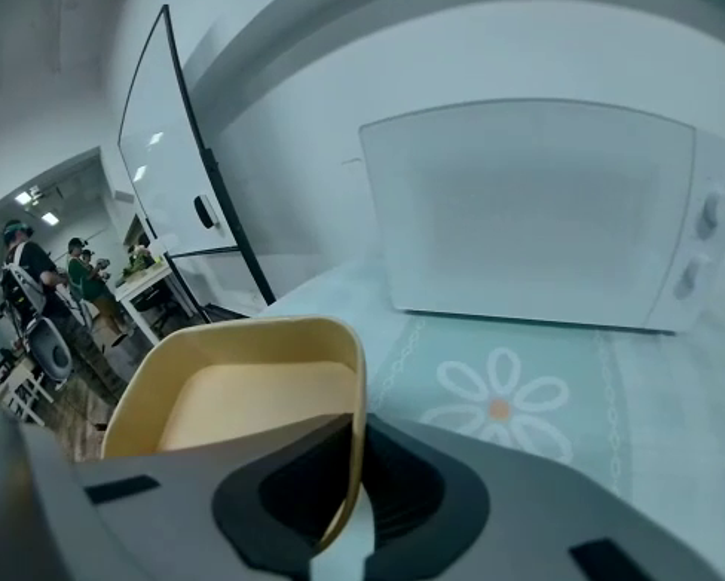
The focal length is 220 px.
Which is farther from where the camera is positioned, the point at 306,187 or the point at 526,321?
the point at 306,187

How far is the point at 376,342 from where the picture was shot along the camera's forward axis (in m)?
0.30

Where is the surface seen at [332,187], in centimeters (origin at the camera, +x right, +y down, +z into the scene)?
(-10.5, -35.8, 74.9)

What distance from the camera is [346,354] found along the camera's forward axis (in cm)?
13.5

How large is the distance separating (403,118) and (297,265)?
3.195ft

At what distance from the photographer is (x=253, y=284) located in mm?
1466

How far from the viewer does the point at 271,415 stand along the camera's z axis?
12.9 centimetres

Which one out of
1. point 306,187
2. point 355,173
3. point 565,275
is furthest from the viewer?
point 306,187

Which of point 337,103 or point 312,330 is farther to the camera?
point 337,103

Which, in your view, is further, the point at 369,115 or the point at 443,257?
the point at 369,115

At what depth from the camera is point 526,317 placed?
0.24m

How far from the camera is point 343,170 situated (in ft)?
2.25

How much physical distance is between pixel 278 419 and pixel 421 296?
233 mm

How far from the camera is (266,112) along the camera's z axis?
688 millimetres

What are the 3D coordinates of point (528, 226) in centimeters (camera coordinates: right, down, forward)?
(16.6, -6.7, 19.4)

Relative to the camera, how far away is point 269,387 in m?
0.14

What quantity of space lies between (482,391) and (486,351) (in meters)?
0.06

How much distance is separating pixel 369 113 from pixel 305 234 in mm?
540

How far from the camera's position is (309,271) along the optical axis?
1.07 m

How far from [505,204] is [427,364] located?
19.5cm

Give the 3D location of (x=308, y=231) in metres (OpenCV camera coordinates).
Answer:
(-0.228, -0.252, 0.924)

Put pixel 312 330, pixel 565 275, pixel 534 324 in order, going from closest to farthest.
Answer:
pixel 312 330 < pixel 565 275 < pixel 534 324

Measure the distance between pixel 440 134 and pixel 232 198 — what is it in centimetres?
122.6
